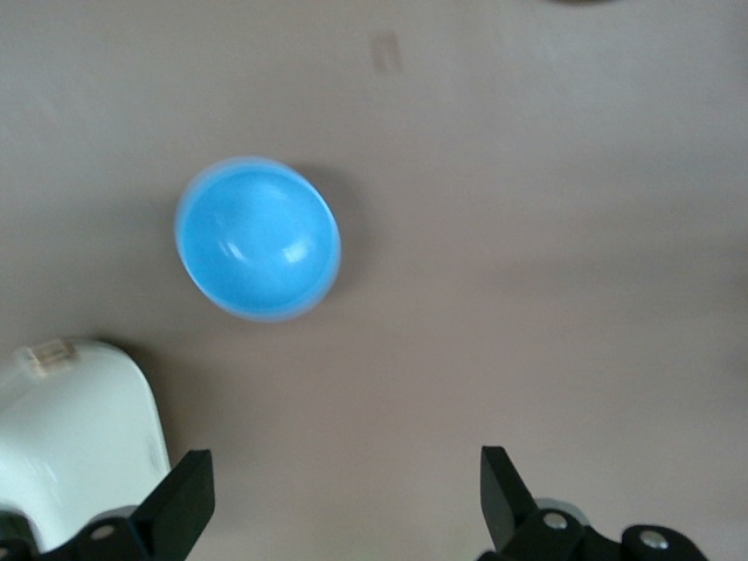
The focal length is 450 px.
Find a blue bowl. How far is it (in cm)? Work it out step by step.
Position in the image: (258, 239)
Endpoints: (189, 273), (326, 205)
Apparent size = √((326 − 189)² + (273 − 205)²) = 153 px
Physical size ≈ 13.1 cm
Distance = focal length × physical size / apparent size = 450 × 13.1 / 153 = 38.5 cm
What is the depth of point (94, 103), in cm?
39.5
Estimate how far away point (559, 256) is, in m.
0.458
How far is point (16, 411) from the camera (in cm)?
35.2
